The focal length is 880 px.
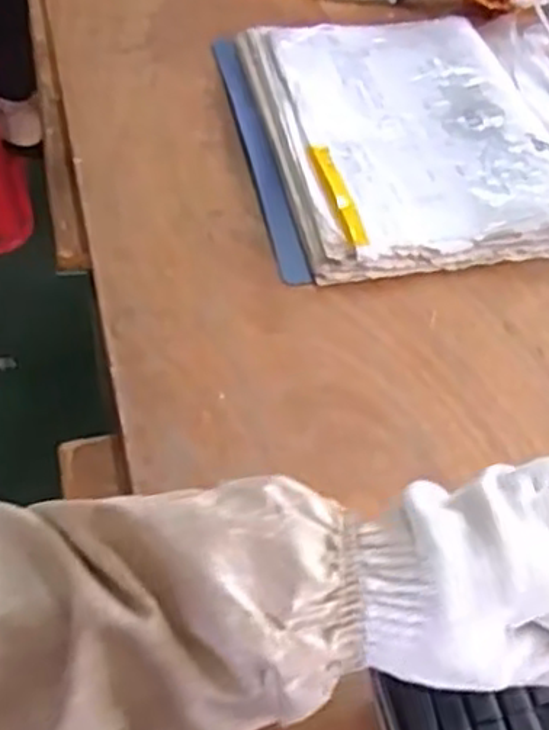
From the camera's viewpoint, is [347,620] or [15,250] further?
[15,250]

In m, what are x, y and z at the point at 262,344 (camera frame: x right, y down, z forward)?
(-0.007, -0.014, 0.555)

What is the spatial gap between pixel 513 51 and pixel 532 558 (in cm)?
57.7

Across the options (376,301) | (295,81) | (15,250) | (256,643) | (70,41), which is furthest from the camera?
(15,250)

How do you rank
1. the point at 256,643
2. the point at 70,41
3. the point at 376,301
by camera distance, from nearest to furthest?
1. the point at 256,643
2. the point at 376,301
3. the point at 70,41

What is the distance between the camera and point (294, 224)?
24.12 inches

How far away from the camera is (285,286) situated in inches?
23.36

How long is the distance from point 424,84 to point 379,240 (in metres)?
0.211

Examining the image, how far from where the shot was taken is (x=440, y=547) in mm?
357

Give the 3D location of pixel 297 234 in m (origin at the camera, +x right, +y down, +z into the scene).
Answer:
(0.016, -0.092, 0.607)

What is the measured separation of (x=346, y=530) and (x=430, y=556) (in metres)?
0.037

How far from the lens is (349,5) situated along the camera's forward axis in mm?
852

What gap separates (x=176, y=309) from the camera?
56.8cm

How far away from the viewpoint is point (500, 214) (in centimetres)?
61.2

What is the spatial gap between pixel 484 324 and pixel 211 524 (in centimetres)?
28.9

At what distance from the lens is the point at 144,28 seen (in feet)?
2.501

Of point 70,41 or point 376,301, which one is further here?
point 70,41

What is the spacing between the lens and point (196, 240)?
2.009 ft

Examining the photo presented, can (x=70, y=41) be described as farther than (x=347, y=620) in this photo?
Yes

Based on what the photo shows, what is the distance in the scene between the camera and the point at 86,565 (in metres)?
0.371

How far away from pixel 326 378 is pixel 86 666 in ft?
0.760

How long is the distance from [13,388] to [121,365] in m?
1.004

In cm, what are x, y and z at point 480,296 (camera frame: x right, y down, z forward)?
(14.1, -4.7, 59.5)
